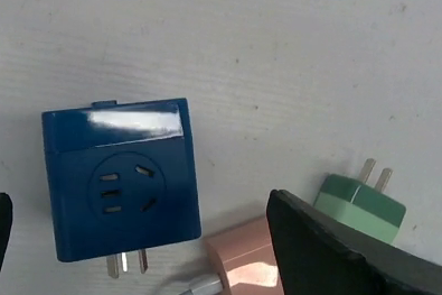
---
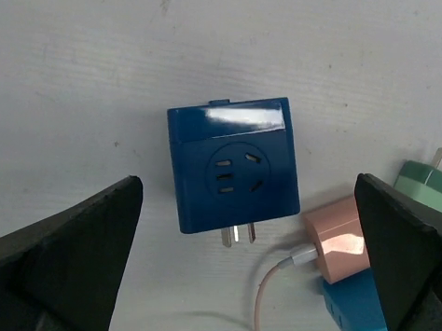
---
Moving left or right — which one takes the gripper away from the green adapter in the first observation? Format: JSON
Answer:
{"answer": "left"}
